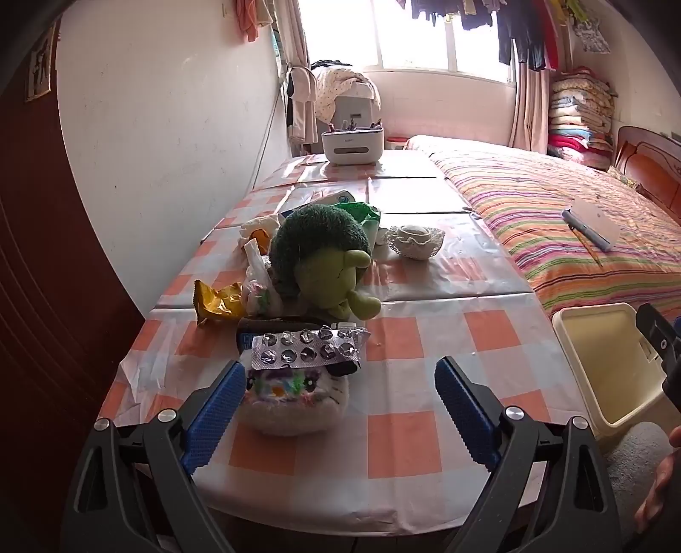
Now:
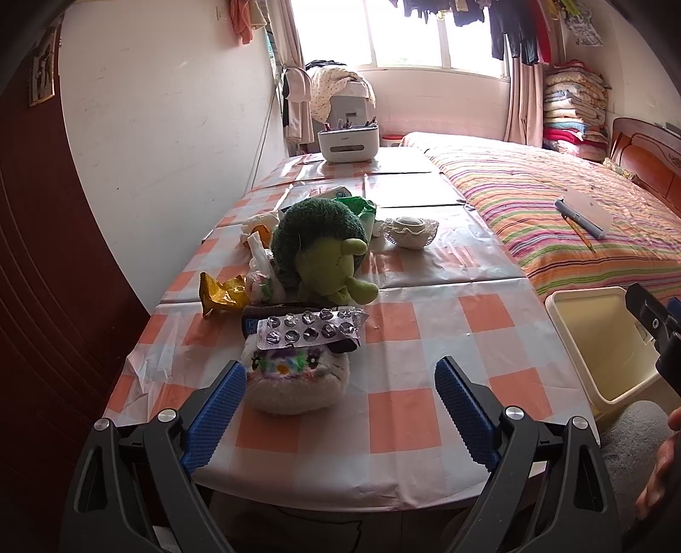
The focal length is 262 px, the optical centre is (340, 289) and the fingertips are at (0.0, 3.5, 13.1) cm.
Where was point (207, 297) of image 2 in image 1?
[201, 306]
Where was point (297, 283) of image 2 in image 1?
[296, 293]
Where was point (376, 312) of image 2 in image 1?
[378, 327]
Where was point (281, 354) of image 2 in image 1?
[276, 374]
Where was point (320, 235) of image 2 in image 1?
[321, 245]
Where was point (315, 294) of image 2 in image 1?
[315, 307]
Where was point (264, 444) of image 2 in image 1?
[258, 465]
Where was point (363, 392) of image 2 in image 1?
[362, 414]
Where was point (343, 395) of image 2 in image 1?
[341, 418]
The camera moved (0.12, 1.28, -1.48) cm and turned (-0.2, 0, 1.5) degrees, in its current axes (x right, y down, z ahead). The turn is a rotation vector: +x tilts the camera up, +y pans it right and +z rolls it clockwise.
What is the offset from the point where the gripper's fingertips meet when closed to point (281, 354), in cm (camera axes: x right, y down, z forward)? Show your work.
Same point in image 1: (276, 374)
Lens distortion: too large to triangulate
Depth by eye ≈ 19.7 cm
Right of the camera ≈ -4.7 cm
Down from the camera ≈ 5.1 cm
From the fingertips = (right, down, depth) - fingertips = (-4.7, 5.1, 19.7) - (0.0, 3.5, 13.1) = (-4.7, 1.6, 6.6) cm
Would closing now pinch that exact spot? no
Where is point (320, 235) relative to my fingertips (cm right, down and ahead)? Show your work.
Same point in image 1: (321, 245)
Lens distortion: small
Corrected for the turn = (321, 245) rotated by (0.2, 0, -1.5) degrees = (320, 245)
Parallax in y = 245 - 235 = 10 px
Pixels from centre = 245 - 289 = -44 px
Depth = (focal length · move down - pixels from centre · move ahead) / parallax = (262 · 1.28 - (-44) · (-1.48)) / 10 = (335.36 - 65.12) / 10 = 270.24 / 10 = 27.0 cm
Right of the camera = (x - centre x) · depth / focal length = (320 - 340) · 27.0 / 262 = -2.1 cm
Down from the camera = (y - centre y) · depth / focal length = (235 - 289) · 27.0 / 262 = -5.6 cm
From the fingertips = (right, down, depth) - fingertips = (-2.1, -5.6, 27.0) - (0.0, 3.5, 13.1) = (-2.1, -9.1, 13.9) cm
Would closing now pinch that exact spot? no
